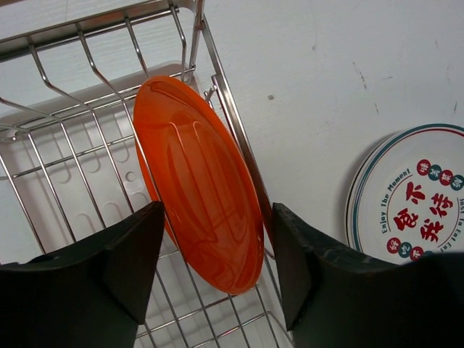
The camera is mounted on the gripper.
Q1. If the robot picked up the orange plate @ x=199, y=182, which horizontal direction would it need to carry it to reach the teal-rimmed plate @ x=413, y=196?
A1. right

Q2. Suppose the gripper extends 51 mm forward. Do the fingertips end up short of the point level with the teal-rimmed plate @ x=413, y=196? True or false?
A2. true

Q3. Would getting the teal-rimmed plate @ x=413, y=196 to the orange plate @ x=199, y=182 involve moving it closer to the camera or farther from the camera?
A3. closer

